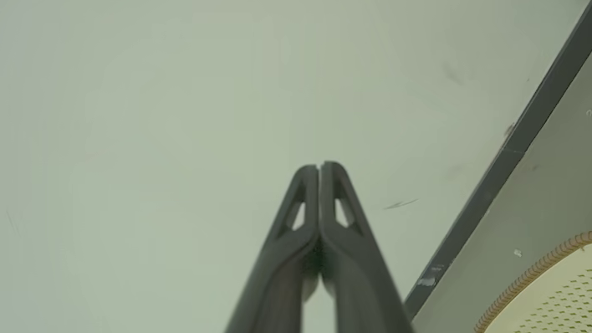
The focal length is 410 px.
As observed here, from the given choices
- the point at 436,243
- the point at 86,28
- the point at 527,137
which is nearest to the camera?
the point at 86,28

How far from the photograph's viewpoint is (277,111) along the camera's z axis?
612mm

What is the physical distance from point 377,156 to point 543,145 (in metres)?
0.245

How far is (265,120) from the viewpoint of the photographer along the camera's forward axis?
616 millimetres

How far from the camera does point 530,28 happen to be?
22.08 inches

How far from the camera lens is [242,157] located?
615 mm

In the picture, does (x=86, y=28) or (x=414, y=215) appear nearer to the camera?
(x=86, y=28)

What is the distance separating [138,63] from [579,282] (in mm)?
571

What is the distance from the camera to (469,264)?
0.752 m

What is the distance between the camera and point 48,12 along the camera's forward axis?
0.483m

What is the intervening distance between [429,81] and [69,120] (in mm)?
497

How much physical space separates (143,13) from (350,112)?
0.312 meters

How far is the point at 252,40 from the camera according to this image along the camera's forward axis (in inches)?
21.07

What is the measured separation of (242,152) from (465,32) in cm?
35.1

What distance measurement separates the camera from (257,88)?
0.583 m

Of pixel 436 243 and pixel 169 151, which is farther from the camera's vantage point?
pixel 436 243

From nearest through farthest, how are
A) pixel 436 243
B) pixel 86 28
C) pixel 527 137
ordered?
pixel 86 28
pixel 527 137
pixel 436 243

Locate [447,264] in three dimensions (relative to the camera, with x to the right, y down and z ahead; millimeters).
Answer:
(297, 191, 816)

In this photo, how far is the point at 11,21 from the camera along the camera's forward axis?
47.8 cm

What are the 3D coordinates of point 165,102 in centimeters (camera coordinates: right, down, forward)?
(-17.7, -8.7, 56.5)

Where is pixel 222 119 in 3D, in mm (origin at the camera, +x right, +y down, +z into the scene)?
(-105, -68, 593)

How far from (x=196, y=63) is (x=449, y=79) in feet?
1.177

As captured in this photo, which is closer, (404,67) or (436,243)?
(404,67)
